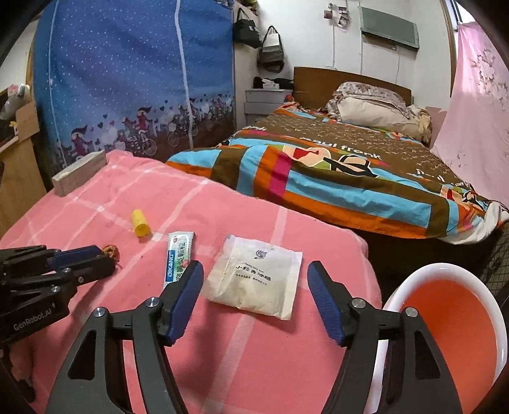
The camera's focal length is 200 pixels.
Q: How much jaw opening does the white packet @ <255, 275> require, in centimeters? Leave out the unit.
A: 6.0
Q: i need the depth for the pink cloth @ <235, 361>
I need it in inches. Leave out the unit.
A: 3.5
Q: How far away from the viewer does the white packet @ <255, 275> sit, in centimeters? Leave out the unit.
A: 12.8
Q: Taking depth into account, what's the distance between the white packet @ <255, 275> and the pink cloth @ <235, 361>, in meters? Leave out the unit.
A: 0.060
